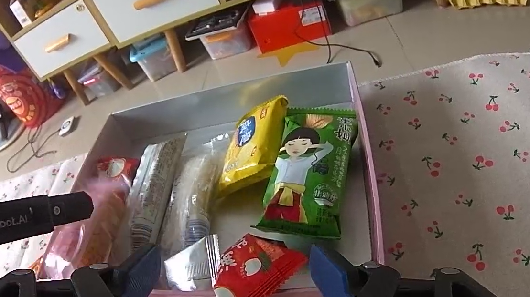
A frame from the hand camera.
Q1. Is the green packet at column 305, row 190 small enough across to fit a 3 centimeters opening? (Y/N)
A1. N

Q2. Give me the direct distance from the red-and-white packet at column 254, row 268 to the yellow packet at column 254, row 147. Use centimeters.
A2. Roughly 10.6 centimeters

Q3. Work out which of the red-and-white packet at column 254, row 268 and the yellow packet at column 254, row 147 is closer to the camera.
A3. The red-and-white packet

